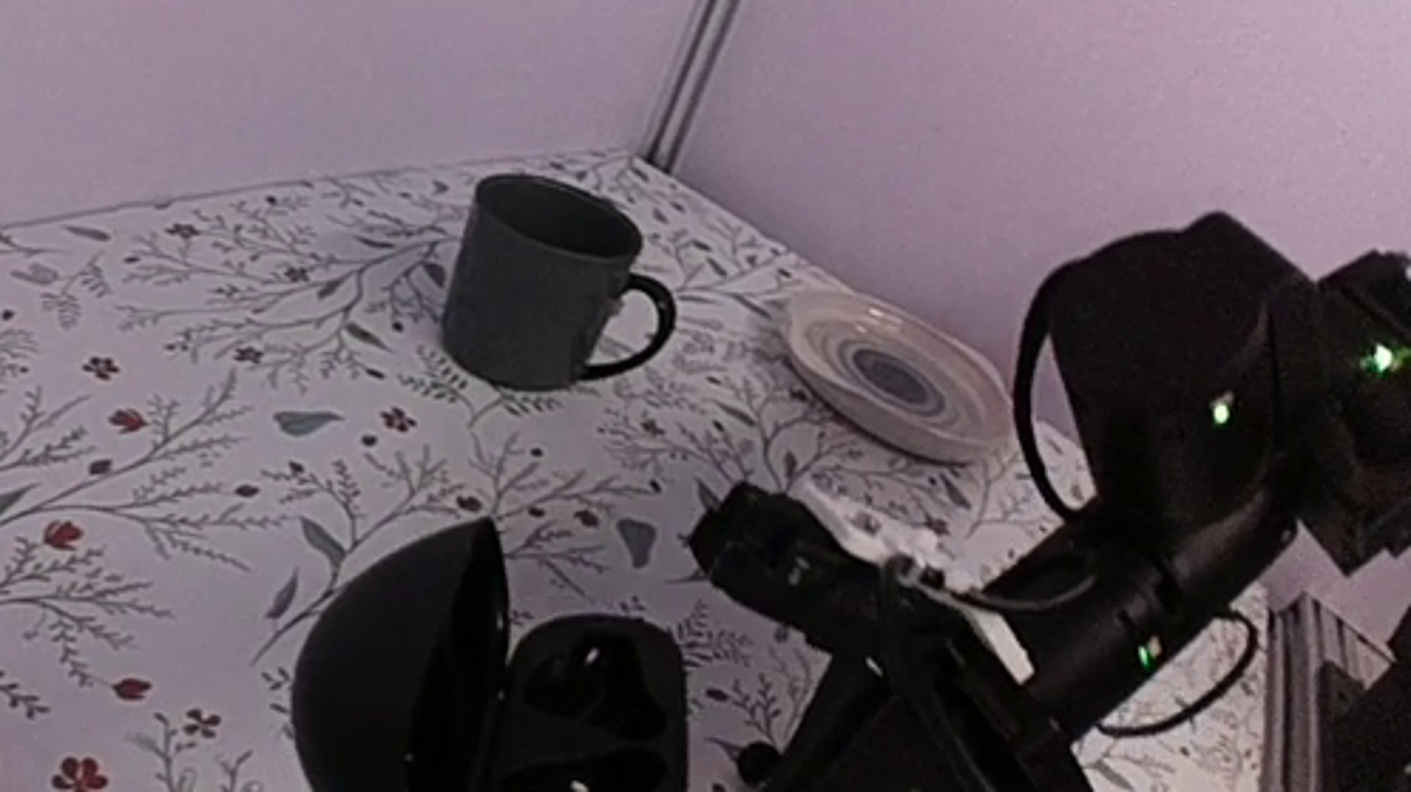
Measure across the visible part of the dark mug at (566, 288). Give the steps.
Physical size ≈ 11.0 cm
Endpoints: (539, 387), (592, 196)
Size in pixels = √((592 − 539)² + (387 − 196)²) = 198 px
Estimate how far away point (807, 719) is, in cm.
27.8
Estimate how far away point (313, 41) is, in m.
0.564
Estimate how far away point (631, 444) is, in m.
0.502
